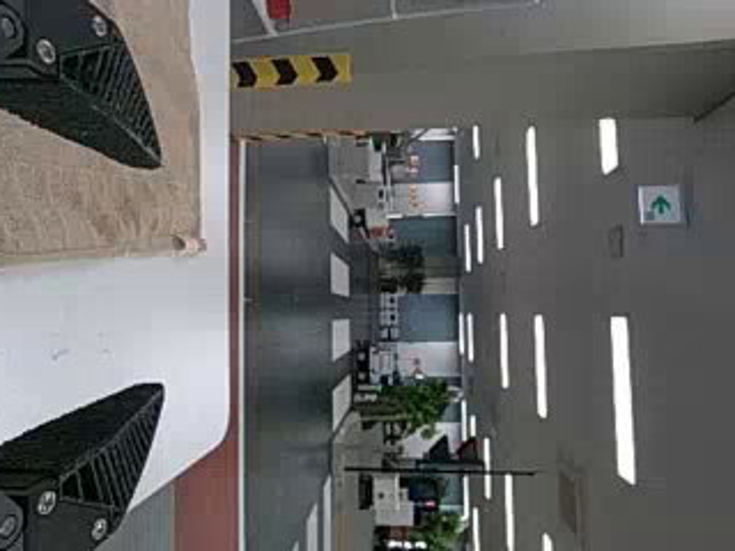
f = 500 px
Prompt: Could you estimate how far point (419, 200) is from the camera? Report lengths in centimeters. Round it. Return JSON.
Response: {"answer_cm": 968}

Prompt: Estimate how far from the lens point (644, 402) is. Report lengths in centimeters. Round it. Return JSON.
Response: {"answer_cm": 358}

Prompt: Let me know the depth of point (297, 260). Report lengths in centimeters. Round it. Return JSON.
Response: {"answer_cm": 479}

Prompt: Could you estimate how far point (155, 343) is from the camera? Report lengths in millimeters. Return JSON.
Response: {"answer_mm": 458}

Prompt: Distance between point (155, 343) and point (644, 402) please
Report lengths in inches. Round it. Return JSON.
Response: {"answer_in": 153}

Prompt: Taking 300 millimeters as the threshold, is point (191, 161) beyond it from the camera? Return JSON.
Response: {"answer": true}

